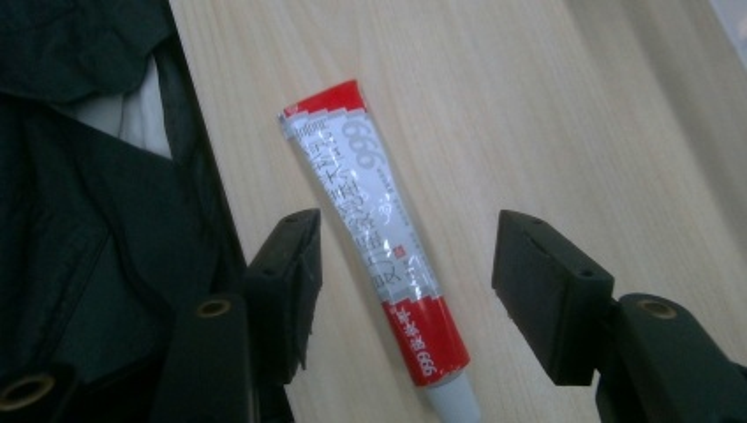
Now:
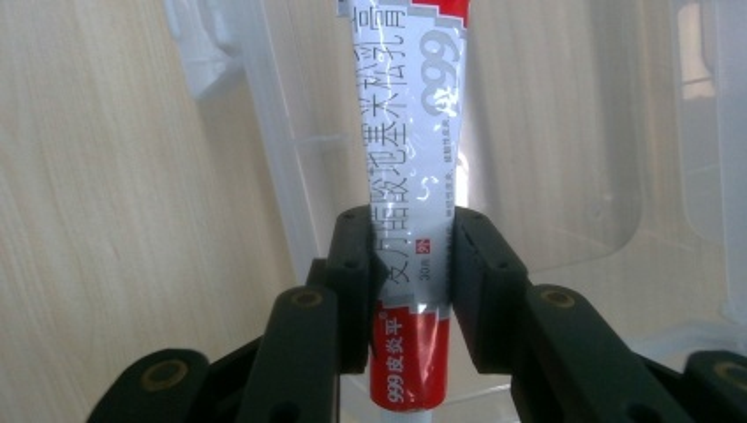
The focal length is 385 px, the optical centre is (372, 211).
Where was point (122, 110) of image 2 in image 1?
[488, 36]
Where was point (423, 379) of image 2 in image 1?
moved
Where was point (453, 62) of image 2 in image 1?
moved
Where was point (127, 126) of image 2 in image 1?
[496, 54]
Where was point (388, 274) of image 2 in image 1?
moved
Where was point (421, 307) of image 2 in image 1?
moved
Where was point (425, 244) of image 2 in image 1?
moved
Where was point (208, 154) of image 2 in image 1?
[600, 78]
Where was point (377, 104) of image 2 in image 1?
moved
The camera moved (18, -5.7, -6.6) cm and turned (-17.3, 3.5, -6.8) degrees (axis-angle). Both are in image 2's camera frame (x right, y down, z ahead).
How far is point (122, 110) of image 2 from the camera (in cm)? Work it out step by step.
In image 1: (488, 36)
Lens distortion: small
Without the rotation = (488, 36) rotated by (17.3, -3.5, 6.8) degrees = (515, -108)
Shift in x = 515 - 122 = 393 px
Pixels from centre = 515 - 372 = 143 px
Depth = (focal length * move right - pixels from centre * move ahead) / shift = (385 * 18 - 143 * (-6.6)) / 393 = (6930 - (-943.8)) / 393 = 7873.8 / 393 = 20.0 cm
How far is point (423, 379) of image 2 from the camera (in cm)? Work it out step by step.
In image 1: it moved, so can't triangulate
Estimated depth ≈ 9.4 cm
